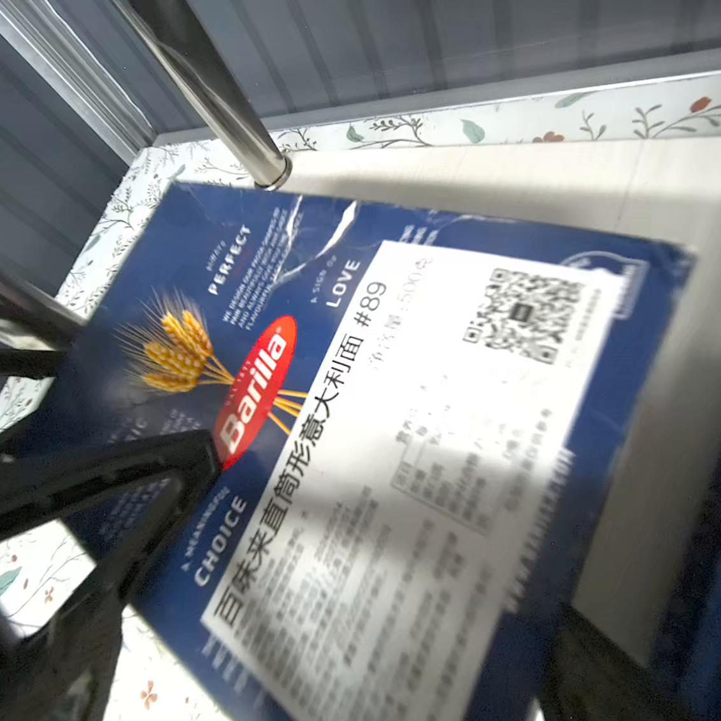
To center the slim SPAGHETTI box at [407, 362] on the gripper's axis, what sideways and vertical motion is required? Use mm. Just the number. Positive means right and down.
23, -39
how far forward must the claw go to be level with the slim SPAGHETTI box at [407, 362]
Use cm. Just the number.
4.0
